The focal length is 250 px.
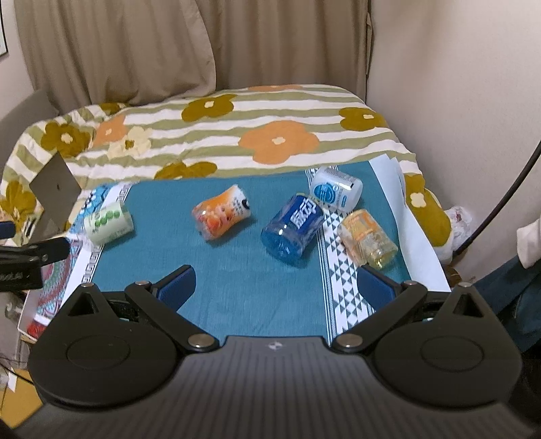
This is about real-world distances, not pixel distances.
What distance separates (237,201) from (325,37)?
4.350 ft

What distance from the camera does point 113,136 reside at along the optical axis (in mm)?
1064

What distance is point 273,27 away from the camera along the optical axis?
1142 mm

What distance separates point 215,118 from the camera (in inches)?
41.14

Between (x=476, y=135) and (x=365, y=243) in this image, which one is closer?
(x=365, y=243)

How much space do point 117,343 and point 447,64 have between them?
3.442 feet

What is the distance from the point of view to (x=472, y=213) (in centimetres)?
67.2

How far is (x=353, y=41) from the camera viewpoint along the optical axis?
1183 millimetres

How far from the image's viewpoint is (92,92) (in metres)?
1.205

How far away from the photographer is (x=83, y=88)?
1163mm

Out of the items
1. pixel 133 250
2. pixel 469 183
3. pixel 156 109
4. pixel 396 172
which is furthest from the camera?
pixel 156 109

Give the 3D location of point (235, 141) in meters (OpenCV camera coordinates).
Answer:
(-0.147, -0.259, 0.927)

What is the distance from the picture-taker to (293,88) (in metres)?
1.225

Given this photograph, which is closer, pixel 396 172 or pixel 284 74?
pixel 396 172

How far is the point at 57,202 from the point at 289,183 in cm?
81.3

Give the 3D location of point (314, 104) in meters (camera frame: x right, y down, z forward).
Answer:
(0.189, -0.488, 1.097)

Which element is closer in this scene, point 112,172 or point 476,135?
point 476,135

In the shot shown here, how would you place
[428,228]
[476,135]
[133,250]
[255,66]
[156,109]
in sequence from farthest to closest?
[255,66]
[156,109]
[476,135]
[428,228]
[133,250]

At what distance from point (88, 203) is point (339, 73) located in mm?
1480

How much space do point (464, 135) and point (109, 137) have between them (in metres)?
1.568

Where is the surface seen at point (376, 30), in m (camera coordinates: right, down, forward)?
(0.548, -0.956, 1.008)

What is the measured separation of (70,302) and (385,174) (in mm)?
515

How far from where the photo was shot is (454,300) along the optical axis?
66 mm
